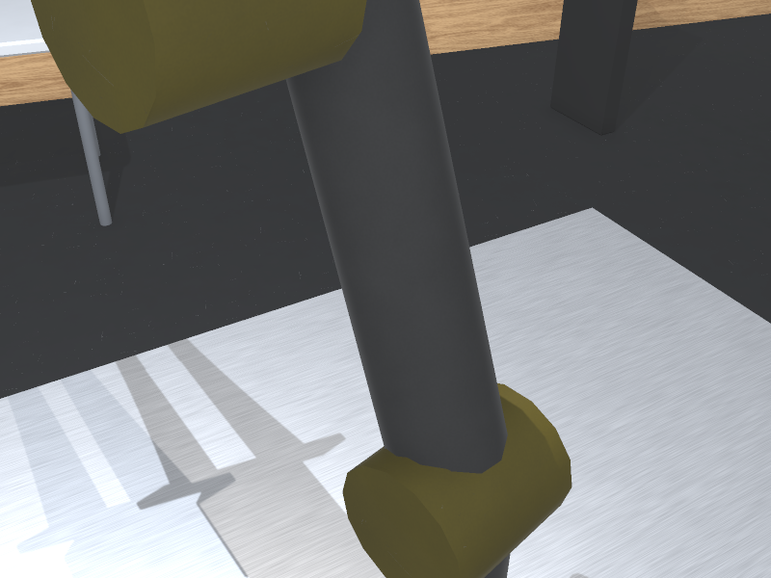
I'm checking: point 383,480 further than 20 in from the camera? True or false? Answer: false
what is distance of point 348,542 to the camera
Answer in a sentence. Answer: Along the camera's viewing axis, point 348,542 is 19.8 in out.
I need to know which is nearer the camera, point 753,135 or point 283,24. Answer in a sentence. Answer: Between point 753,135 and point 283,24, the lens is nearest to point 283,24.
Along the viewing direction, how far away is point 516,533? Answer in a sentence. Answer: From the viewpoint of this photo, point 516,533 is 12.6 in away.
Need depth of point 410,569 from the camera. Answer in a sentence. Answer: Along the camera's viewing axis, point 410,569 is 12.8 in out.
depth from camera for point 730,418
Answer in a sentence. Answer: In this image, the depth of point 730,418 is roughly 23.3 in.
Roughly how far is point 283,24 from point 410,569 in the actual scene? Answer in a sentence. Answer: The estimated distance from point 410,569 to point 283,24 is 8.2 in.
